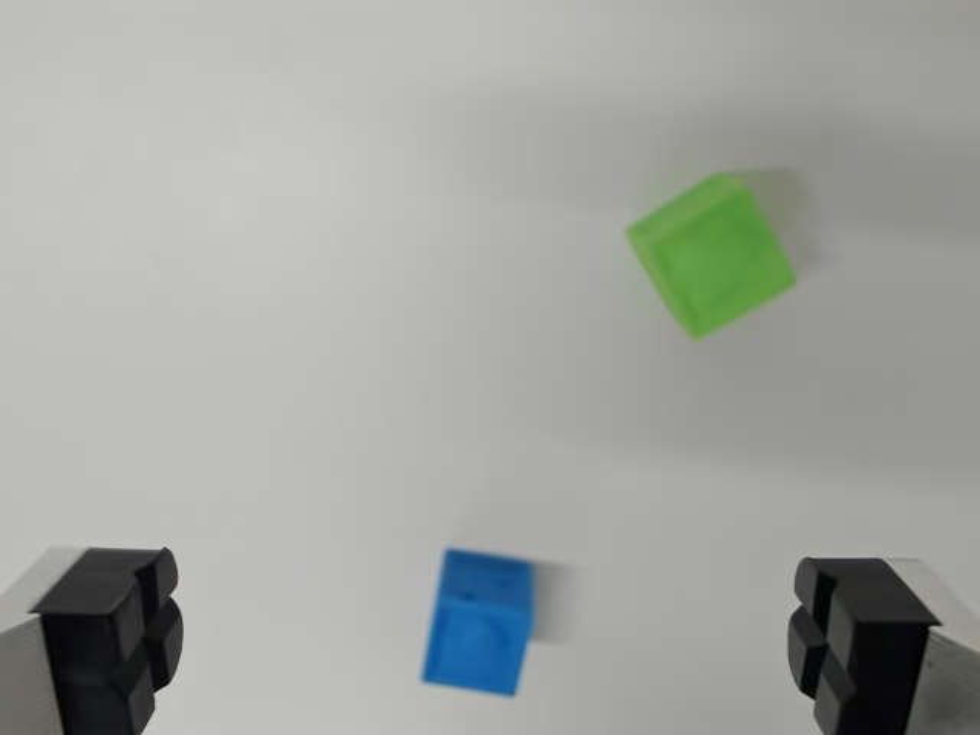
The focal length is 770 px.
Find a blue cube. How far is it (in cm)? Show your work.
Position in the image: (484, 604)
Edges: (471, 688), (495, 556)
Span in the image = √((495 - 471)² + (688 - 556)²) = 134 px
Physical span ≈ 7.4 cm
Depth = focal length × physical span / span in the image = 770 × 7.4 / 134 = 42.5 cm
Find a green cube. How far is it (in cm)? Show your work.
Position in the image: (709, 251)
Edges: (678, 197), (745, 311)
Span in the image = √((745 - 678)² + (311 - 197)²) = 132 px
Physical span ≈ 6.6 cm
Depth = focal length × physical span / span in the image = 770 × 6.6 / 132 = 38.5 cm
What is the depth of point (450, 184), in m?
0.405
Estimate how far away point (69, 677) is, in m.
0.090
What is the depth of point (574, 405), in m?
0.438
